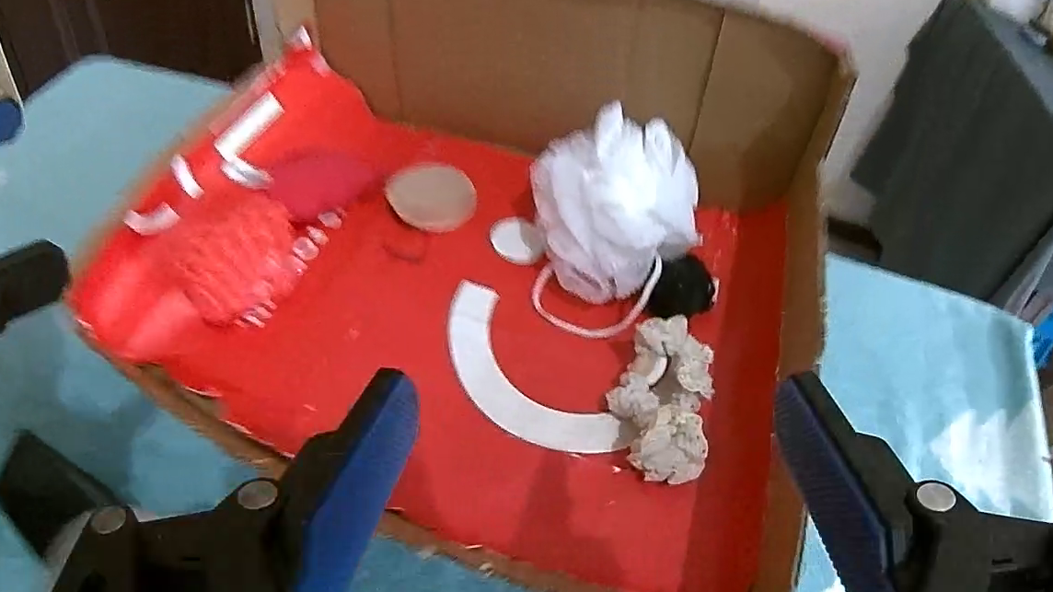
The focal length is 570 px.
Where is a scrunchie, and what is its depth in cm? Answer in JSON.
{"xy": [663, 398], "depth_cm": 25.6}
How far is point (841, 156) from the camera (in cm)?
129.2
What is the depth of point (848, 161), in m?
1.29
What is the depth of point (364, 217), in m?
0.34
